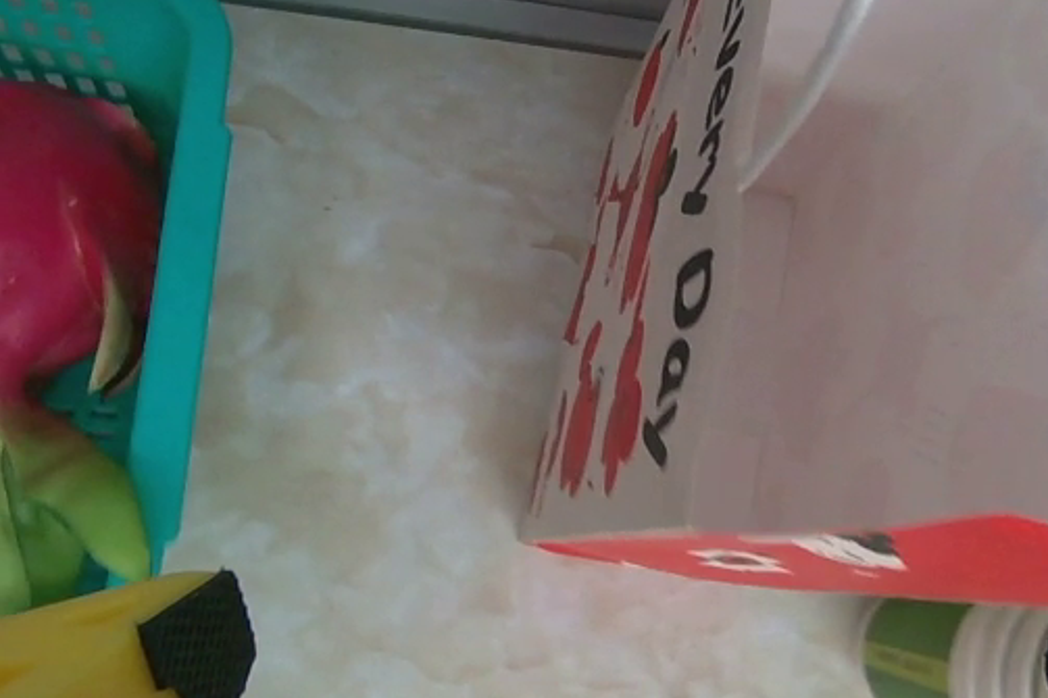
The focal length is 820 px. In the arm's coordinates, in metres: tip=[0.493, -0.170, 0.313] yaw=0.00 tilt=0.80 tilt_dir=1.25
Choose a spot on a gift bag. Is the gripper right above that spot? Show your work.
Gift bag: at (932, 232)
Spot straight below the gripper: (442, 583)
Gap right in the image ≈ 0.153 m
Gap up in the image ≈ 0.125 m
Image right, in the arm's axes = (cos(yaw), sin(yaw)) = (cos(0.00), sin(0.00)) = (1.000, 0.000)
Image up, in the arm's axes = (-sin(yaw), cos(yaw)) = (0.000, 1.000)
Move = gap right × image right + gap up × image up = 0.153 × (1.000, 0.000) + 0.125 × (0.000, 1.000) = (0.153, 0.125) m
Target = tip + move = (0.493, -0.170) + (0.153, 0.125) = (0.646, -0.045) m
Distance to move = √(0.153² + 0.125²) = 0.198 m
Lined up (within 0.02 m)? 0.198 ≥ 0.02, so no
